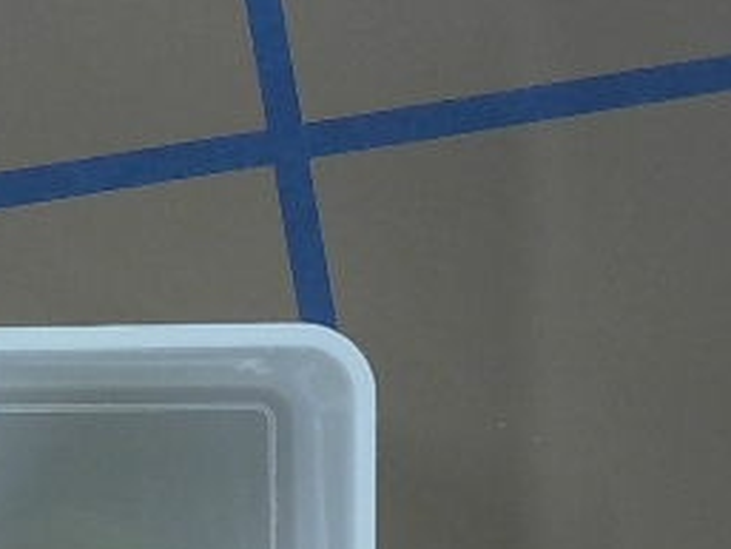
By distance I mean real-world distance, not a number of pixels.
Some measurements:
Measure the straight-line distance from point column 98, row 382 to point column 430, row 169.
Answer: 109mm
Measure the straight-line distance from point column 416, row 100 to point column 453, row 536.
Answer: 121mm
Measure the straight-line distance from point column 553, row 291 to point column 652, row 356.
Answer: 33mm
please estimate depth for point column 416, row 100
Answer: 373mm
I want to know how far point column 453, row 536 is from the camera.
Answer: 361mm
